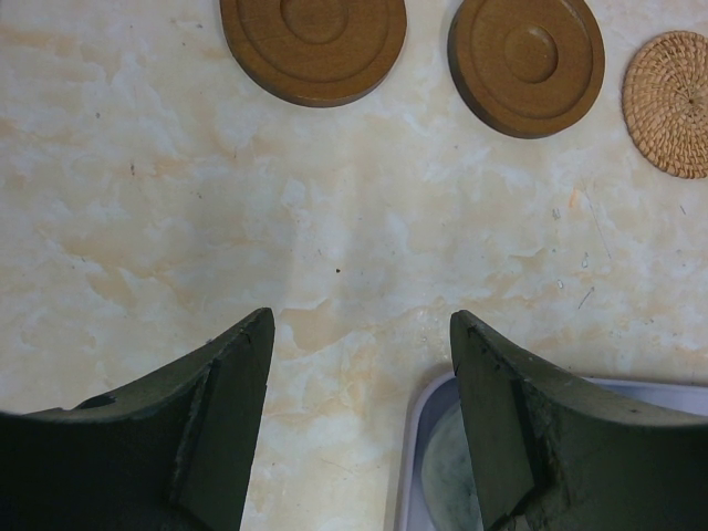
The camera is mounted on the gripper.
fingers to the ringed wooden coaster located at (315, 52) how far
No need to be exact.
~180mm

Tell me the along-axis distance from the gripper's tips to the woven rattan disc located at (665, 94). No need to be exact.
~211mm

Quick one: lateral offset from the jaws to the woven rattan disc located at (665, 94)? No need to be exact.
right 215mm

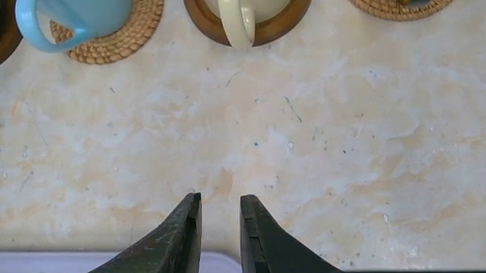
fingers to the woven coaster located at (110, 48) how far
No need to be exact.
~245mm

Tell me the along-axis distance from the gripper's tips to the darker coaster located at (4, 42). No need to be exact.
~226mm

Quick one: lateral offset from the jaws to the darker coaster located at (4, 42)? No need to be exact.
left 198mm

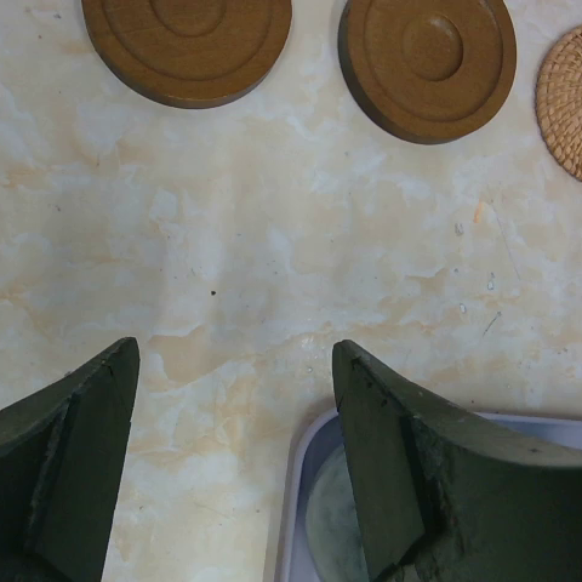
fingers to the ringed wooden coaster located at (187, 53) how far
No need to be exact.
~174mm

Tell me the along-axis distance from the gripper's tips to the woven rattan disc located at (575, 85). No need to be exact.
~209mm

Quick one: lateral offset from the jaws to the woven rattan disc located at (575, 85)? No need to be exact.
right 212mm

